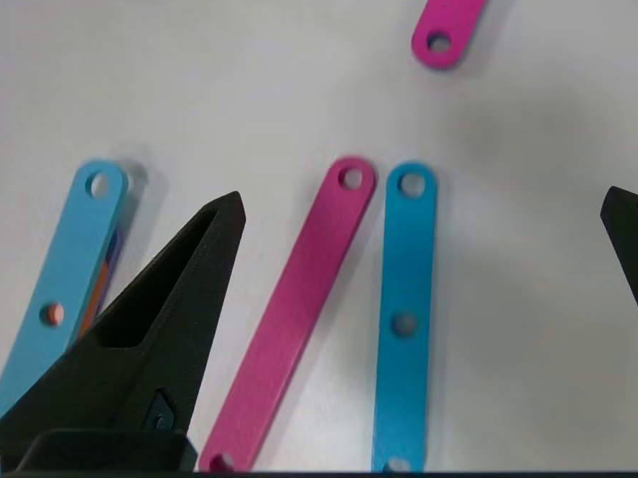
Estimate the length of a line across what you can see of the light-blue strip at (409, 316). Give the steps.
Physical size ≈ 1.8 cm
Edges: (379, 315), (431, 317)
Size in pixels = √((431 - 379)² + (317 - 315)²) = 52 px
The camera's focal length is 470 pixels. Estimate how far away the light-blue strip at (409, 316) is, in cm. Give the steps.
Distance from the camera = focal length · physical size / size in pixels = 470 · 1.8 / 52 = 16.3 cm
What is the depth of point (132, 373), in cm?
7.3
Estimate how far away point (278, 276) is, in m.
0.177
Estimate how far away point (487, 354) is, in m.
0.168
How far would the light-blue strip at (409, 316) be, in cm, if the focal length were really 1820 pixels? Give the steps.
Distance from the camera = focal length · physical size / size in pixels = 1820 · 1.8 / 52 = 63.0 cm
